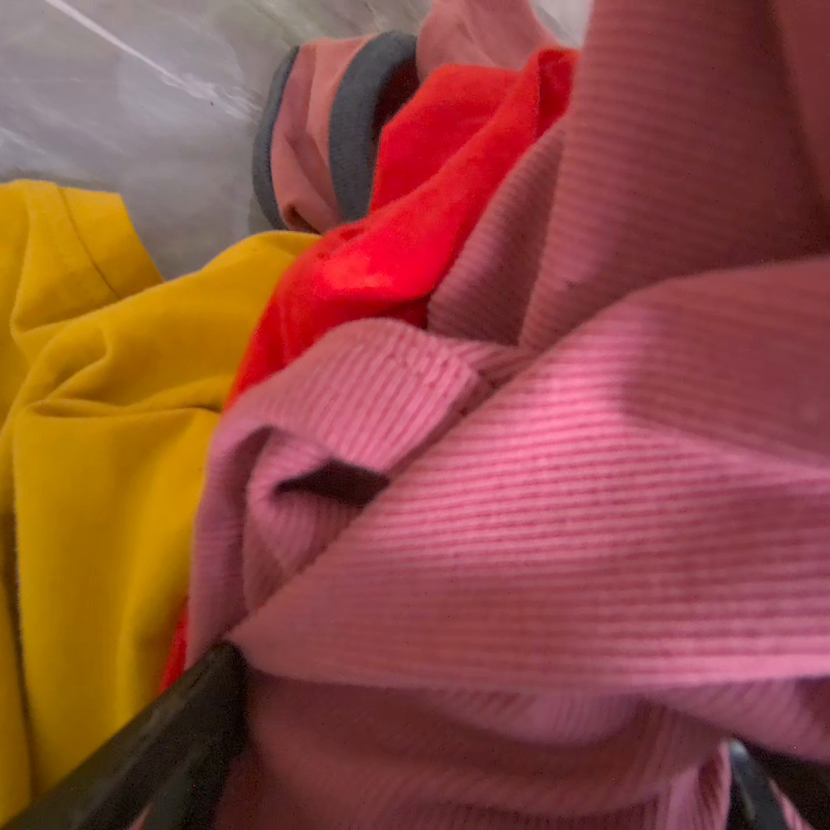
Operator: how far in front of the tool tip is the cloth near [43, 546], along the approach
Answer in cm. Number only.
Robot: 1.2
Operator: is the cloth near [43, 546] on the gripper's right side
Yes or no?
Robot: No
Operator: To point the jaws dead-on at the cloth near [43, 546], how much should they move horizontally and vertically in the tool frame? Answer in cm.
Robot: left: 8.4, up: 2.3
